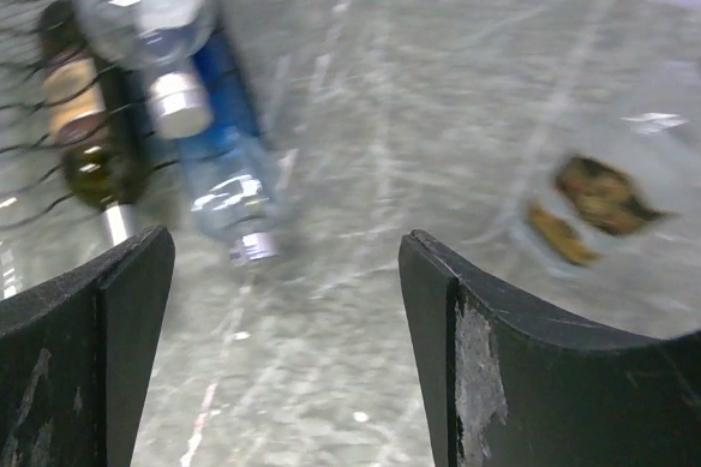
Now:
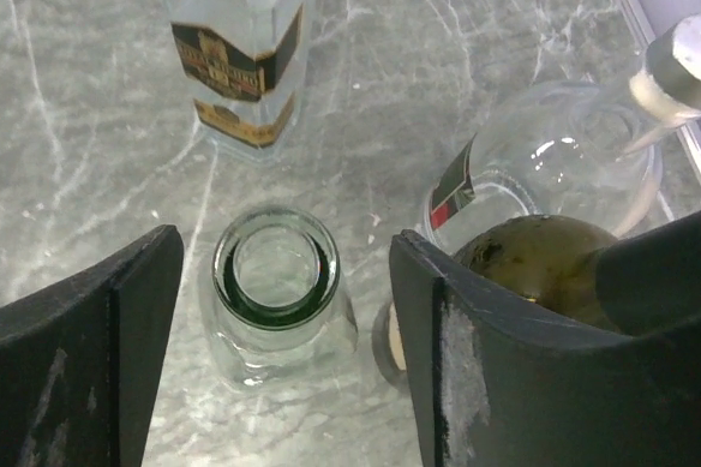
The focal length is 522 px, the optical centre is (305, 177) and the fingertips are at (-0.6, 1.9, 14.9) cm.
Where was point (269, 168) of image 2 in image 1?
[558, 280]
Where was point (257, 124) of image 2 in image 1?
[593, 249]
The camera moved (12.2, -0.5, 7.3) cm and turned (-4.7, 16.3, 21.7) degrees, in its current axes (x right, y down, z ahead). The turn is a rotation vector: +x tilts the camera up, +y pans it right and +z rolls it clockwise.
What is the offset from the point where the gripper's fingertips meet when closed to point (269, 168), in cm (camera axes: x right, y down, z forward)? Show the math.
Same point in image 1: (558, 280)
Lens distortion: small
Without the rotation = (558, 280) rotated by (4.7, -16.3, -21.7) degrees = (405, 165)
Parallax in x = 405 - 269 = 136 px
Pixels from centre = 405 - 305 = 100 px
Depth = (focal length * move right - pixels from centre * move ahead) / parallax = (522 * 12.2 - 100 * 7.3) / 136 = (6368.4 - 730) / 136 = 5638.4 / 136 = 41.5 cm
Right of the camera = (x - centre x) * depth / focal length = (269 - 305) * 41.5 / 522 = -2.9 cm
Down from the camera = (y - centre y) * depth / focal length = (168 - 177) * 41.5 / 522 = -0.7 cm
From the fingertips = (right, down, depth) - fingertips = (-2.9, -0.7, 41.5) - (-0.6, 1.9, 14.9) = (-2.3, -2.6, 26.6) cm
Between the fingers? no
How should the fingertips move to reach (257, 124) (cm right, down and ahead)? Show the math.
Same point in image 1: (593, 249)
Lens distortion: small
Without the rotation = (593, 249) rotated by (4.7, -16.3, -21.7) degrees = (422, 128)
Parallax in x = 422 - 257 = 165 px
Pixels from centre = 422 - 305 = 117 px
Depth = (focal length * move right - pixels from centre * move ahead) / parallax = (522 * 12.2 - 117 * 7.3) / 165 = (6368.4 - 854.1) / 165 = 5514.3 / 165 = 33.4 cm
Right of the camera = (x - centre x) * depth / focal length = (257 - 305) * 33.4 / 522 = -3.1 cm
Down from the camera = (y - centre y) * depth / focal length = (124 - 177) * 33.4 / 522 = -3.4 cm
From the fingertips = (right, down, depth) - fingertips = (-3.1, -3.4, 33.4) - (-0.6, 1.9, 14.9) = (-2.5, -5.3, 18.5) cm
Between the fingers? no
